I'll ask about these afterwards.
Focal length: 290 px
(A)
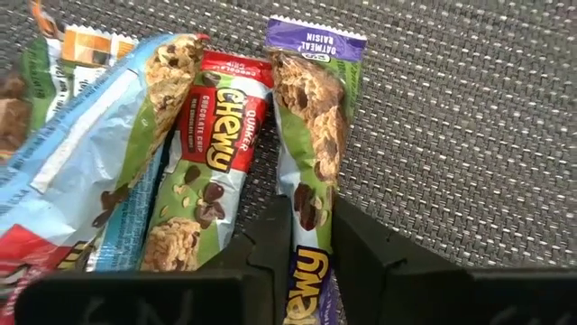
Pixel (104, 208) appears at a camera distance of 9 centimeters.
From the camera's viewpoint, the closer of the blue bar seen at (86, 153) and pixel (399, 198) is the blue bar seen at (86, 153).
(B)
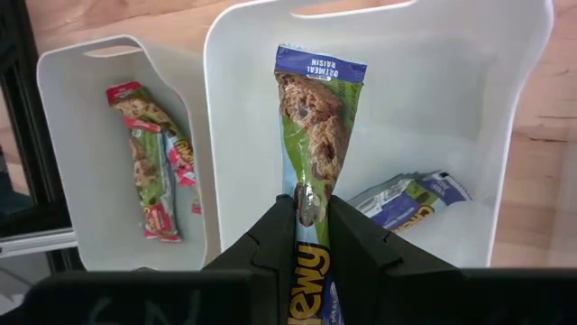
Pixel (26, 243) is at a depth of 35 centimeters.
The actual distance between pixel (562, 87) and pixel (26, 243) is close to 52 centimeters.
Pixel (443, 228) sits 19 centimeters from the camera.
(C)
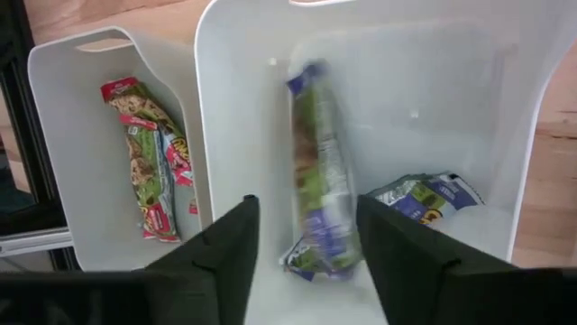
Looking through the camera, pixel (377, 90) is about 18 centimeters away.
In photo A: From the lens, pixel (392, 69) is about 13 centimeters away.
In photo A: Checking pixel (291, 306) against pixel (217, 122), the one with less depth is pixel (291, 306).
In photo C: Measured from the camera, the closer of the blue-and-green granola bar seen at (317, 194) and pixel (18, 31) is the blue-and-green granola bar seen at (317, 194).
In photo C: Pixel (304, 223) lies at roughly 19 centimeters from the camera.
